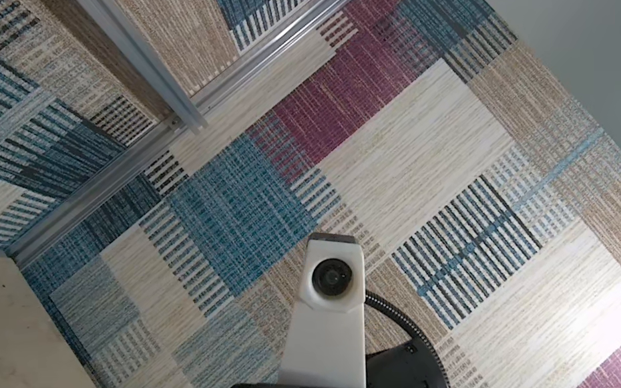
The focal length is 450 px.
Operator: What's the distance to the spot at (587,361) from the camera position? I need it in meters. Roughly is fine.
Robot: 0.72 meters
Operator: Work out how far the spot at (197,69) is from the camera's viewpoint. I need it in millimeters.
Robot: 783 millimeters
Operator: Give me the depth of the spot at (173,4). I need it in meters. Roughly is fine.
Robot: 0.64 meters
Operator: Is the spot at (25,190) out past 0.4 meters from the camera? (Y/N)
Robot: Y
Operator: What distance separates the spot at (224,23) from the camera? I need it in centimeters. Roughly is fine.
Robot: 73 centimeters
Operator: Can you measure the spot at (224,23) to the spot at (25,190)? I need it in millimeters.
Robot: 397 millimeters
